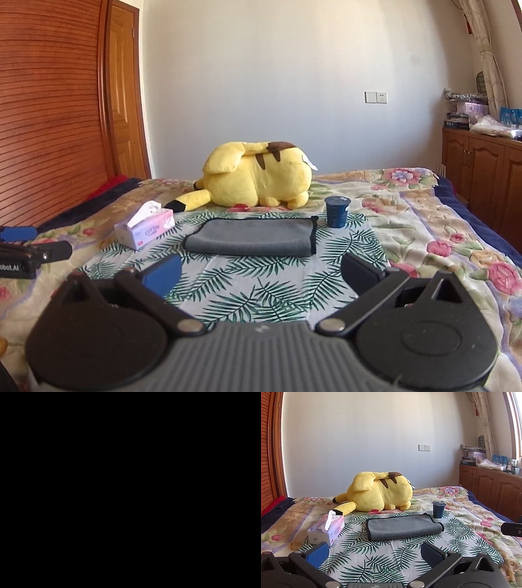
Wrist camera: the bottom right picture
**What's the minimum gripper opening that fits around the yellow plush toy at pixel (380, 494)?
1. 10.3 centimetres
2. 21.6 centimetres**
2. 21.6 centimetres

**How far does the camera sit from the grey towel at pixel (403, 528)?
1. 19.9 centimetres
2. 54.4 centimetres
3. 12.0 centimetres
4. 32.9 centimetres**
2. 54.4 centimetres

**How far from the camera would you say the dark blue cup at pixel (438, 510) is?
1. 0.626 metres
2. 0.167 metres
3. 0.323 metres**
1. 0.626 metres

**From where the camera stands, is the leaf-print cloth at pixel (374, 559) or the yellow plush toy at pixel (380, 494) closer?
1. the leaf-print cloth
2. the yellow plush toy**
1. the leaf-print cloth

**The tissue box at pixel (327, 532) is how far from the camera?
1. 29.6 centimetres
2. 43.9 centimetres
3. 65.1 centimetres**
2. 43.9 centimetres

